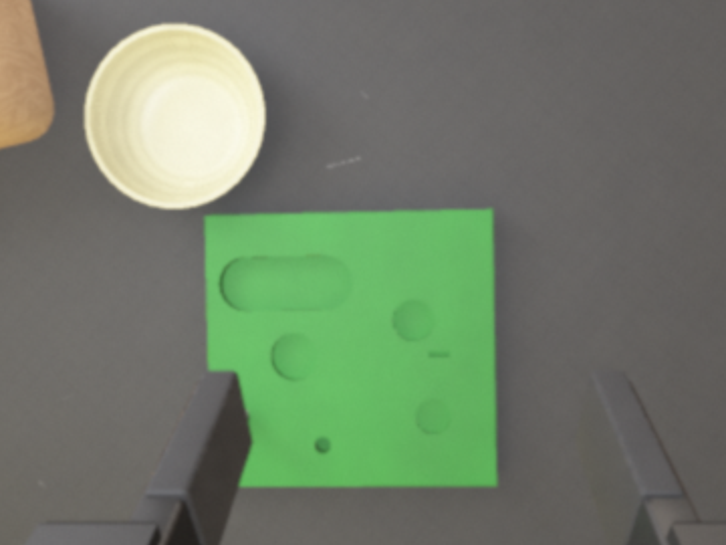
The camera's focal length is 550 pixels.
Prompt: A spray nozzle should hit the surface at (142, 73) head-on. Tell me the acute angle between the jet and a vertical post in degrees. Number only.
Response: 44

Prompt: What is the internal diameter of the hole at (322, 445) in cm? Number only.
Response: 1.2

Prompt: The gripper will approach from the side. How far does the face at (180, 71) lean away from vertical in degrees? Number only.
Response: 59

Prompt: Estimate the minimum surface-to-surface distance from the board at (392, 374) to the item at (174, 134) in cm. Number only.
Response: 1.1

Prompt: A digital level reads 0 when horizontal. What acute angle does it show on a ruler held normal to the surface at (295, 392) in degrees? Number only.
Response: 90

